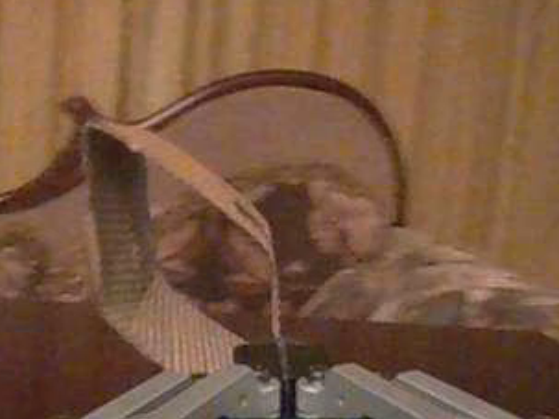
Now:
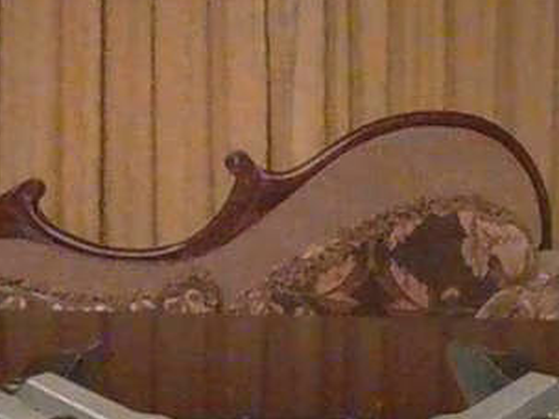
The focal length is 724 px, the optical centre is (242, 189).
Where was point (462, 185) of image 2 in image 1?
[317, 153]
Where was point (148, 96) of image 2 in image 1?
out of view
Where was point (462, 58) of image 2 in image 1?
[333, 20]
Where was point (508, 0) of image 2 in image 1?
out of view
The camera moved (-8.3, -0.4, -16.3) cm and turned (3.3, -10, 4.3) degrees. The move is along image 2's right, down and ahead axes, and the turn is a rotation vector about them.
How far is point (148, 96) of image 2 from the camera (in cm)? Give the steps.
In image 1: out of view, so can't triangulate
Depth by eye ≈ 242.2 cm
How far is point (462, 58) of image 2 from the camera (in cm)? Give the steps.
In image 1: (333, 20)
Lens distortion: small
Corrected for the turn = (333, 20) rotated by (-3.3, 10, -4.3) degrees = (452, 47)
Parallax in y = 47 - 58 = -11 px
Pixels from centre = 47 - 189 = -142 px
Depth = (focal length × move down - pixels from centre × move ahead) / parallax = (724 × (-0.4) - (-142) × (-16.3)) / (-11) = (-289.6 - 2314.6) / (-11) = -2604.2 / (-11) = 236.7 cm
